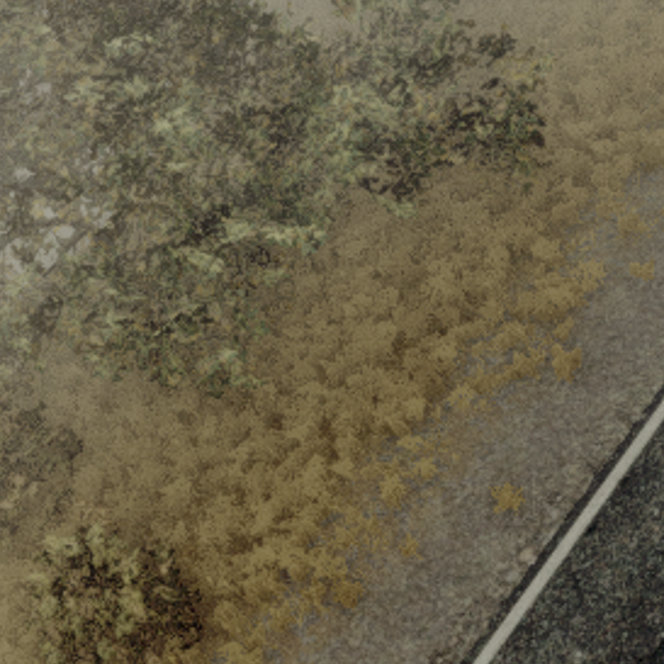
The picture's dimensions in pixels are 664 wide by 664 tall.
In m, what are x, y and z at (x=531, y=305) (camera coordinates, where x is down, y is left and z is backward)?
(-0.39, -3.29, -14.50)

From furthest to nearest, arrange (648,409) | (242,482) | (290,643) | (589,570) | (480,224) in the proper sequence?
(480,224) > (242,482) > (648,409) > (290,643) > (589,570)

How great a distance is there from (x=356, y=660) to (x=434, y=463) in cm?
350

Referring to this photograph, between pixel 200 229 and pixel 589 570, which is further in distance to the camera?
pixel 200 229

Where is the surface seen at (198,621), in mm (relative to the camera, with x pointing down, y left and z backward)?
(4579, 2131, -11754)

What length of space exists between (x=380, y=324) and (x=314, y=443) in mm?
2766

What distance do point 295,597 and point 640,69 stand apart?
44.8ft

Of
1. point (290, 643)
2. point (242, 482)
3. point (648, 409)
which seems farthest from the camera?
point (242, 482)

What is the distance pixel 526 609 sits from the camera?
10588mm

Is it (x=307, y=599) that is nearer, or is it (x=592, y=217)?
(x=307, y=599)

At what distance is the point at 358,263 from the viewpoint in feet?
58.8

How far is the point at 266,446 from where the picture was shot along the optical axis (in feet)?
46.9

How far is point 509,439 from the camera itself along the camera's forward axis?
1290 cm

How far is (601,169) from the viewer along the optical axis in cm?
1672

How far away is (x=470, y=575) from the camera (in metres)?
11.4

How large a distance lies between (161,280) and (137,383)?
9.21ft

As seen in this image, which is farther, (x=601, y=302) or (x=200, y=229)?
(x=601, y=302)

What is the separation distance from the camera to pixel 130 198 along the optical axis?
12.8 metres

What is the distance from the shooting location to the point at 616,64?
1869 centimetres

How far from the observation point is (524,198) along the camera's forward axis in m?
17.0

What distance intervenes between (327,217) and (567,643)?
8544 millimetres

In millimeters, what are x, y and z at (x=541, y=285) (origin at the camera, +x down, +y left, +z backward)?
(-745, -3558, -14978)

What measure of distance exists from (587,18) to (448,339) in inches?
424
